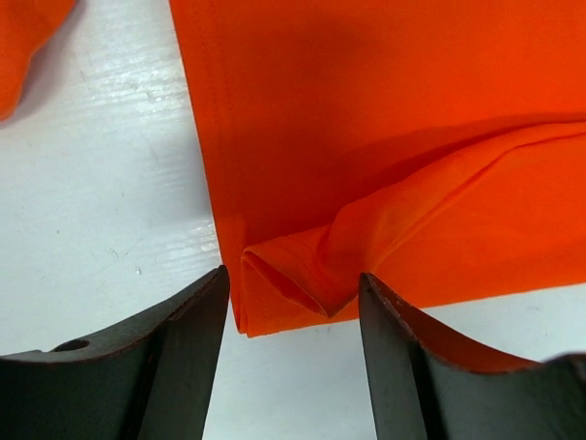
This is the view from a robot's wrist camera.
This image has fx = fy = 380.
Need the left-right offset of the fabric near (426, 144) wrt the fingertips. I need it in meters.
right: 0.068 m
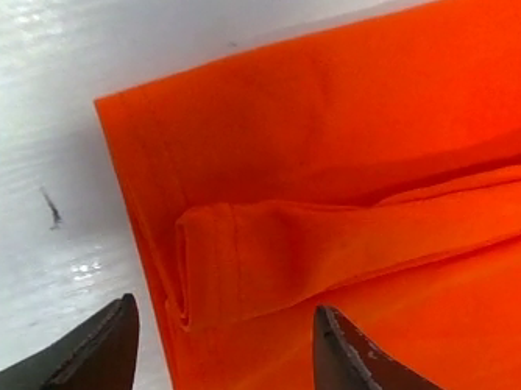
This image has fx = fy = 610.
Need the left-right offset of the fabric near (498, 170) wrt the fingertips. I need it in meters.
right: 0.089 m
